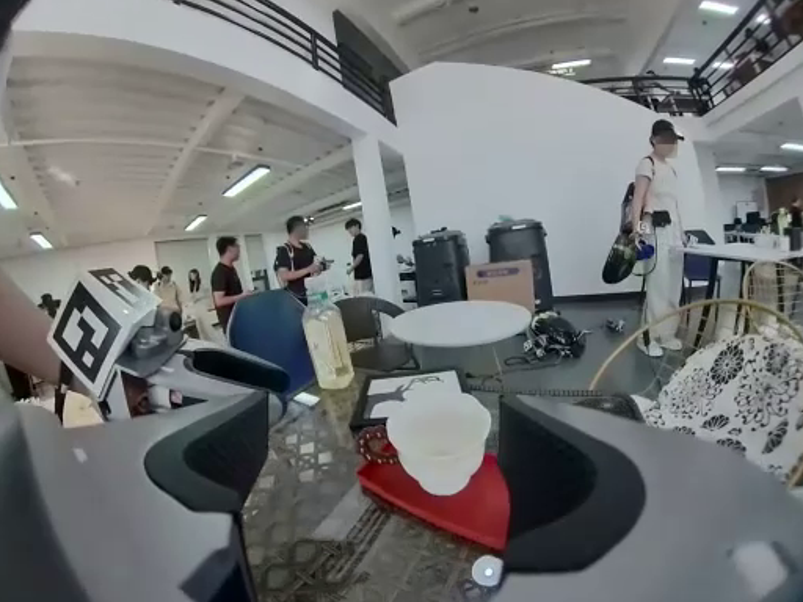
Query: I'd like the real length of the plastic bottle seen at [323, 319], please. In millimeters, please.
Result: Roughly 231 millimeters.
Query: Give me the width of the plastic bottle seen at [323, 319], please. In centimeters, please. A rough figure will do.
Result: Roughly 8 centimeters.
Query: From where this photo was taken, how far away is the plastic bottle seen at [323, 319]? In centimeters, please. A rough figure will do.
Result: Roughly 47 centimeters.
